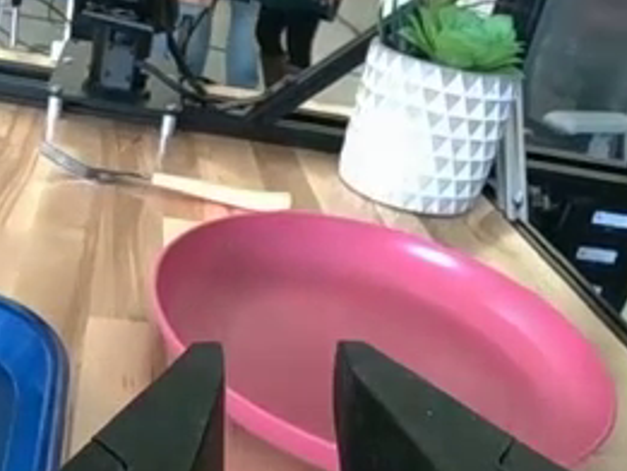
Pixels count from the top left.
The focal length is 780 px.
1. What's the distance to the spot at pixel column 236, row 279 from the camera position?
48.6 cm
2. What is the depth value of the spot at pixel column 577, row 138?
200.2 cm
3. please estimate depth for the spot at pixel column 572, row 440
38.8 cm
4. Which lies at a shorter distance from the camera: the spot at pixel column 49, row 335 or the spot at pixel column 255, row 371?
the spot at pixel column 49, row 335
